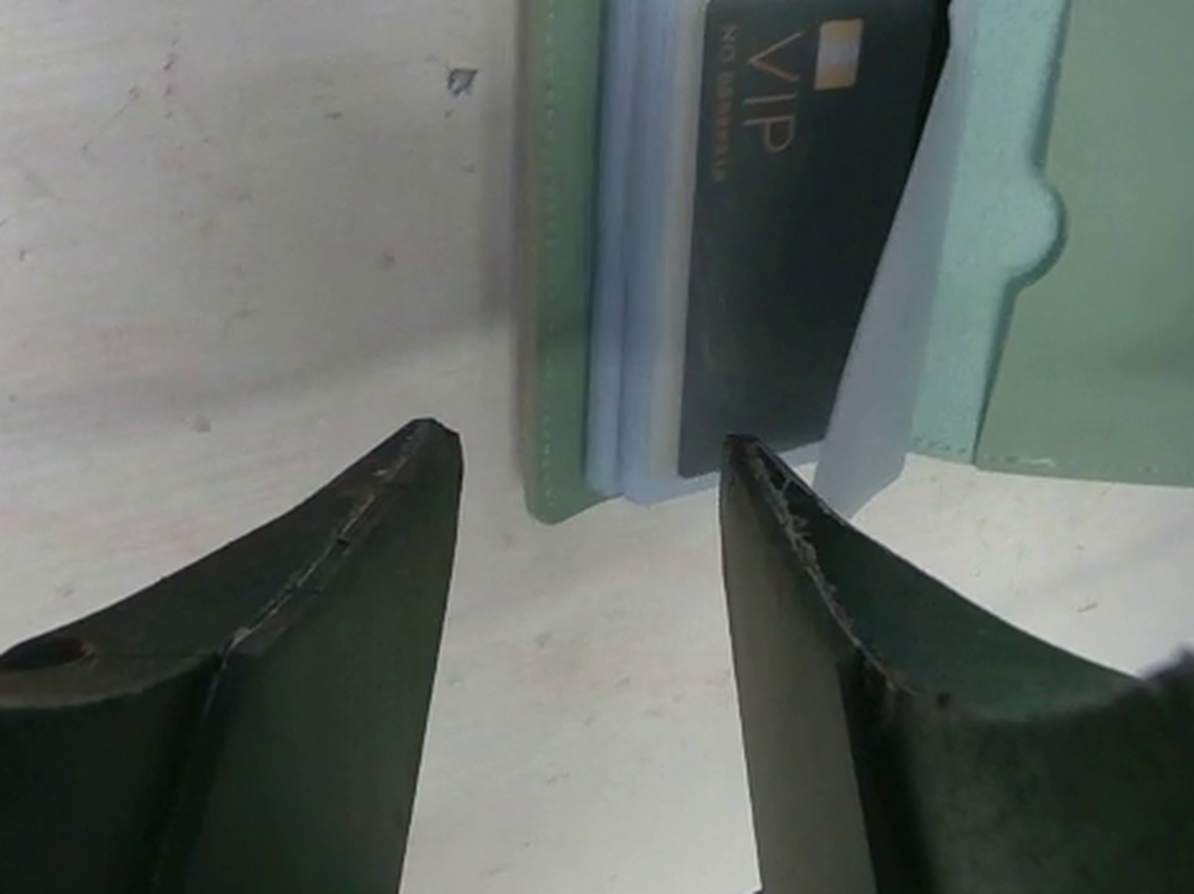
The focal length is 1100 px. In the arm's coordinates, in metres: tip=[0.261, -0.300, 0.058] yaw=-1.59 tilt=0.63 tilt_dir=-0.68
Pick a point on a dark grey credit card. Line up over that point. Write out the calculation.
Dark grey credit card: at (819, 57)
Spot straight below the gripper: (479, 323)
Offset right in the image ≈ 0.052 m
Offset up in the image ≈ 0.045 m
Image right, in the arm's axes = (cos(yaw), sin(yaw)) = (cos(-1.59), sin(-1.59)) = (-0.019, -1.000)
Image up, in the arm's axes = (-sin(yaw), cos(yaw)) = (1.000, -0.019)
Move = offset right × image right + offset up × image up = 0.052 × (-0.019, -1.000) + 0.045 × (1.000, -0.019) = (0.044, -0.053) m
New position = tip + move = (0.261, -0.300) + (0.044, -0.053) = (0.305, -0.353) m
Length of the move = √(0.044² + (-0.053)²) = 0.069 m
Lined up before moving (within 0.02 m)? 0.069 ≥ 0.02, so no
